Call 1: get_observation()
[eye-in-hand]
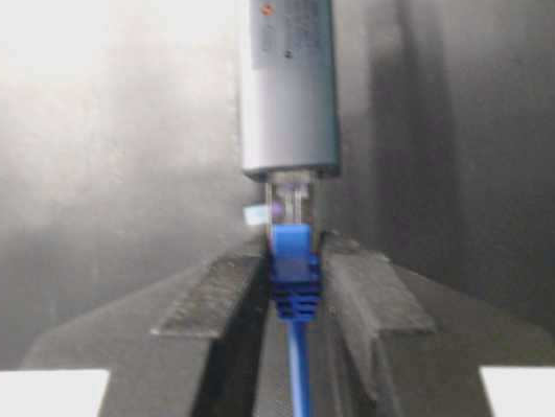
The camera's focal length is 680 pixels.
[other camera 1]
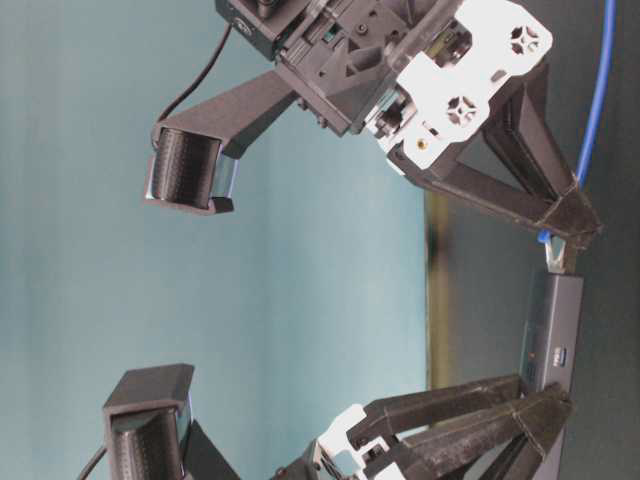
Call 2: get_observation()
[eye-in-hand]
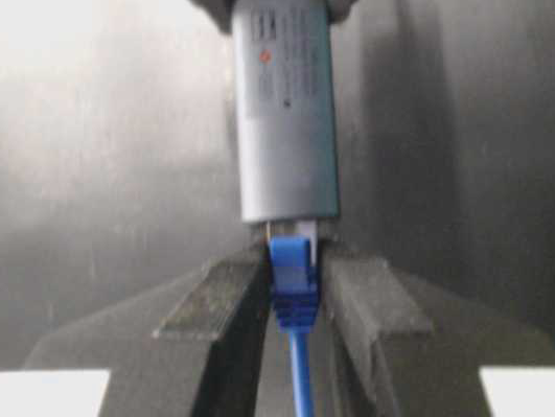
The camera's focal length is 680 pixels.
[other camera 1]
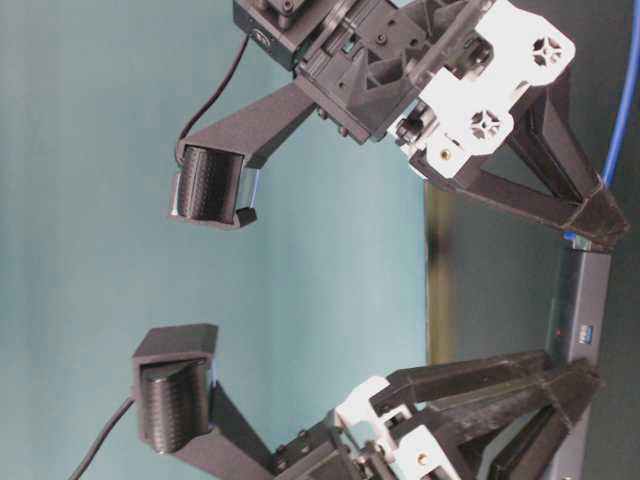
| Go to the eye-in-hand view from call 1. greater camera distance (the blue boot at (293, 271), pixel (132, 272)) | pixel (132, 272) |
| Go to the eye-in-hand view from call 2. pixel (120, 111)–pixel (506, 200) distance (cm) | 13.7 |
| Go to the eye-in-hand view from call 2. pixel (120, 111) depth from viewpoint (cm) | 24.6 |
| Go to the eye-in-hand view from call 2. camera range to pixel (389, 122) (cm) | 22.8 |
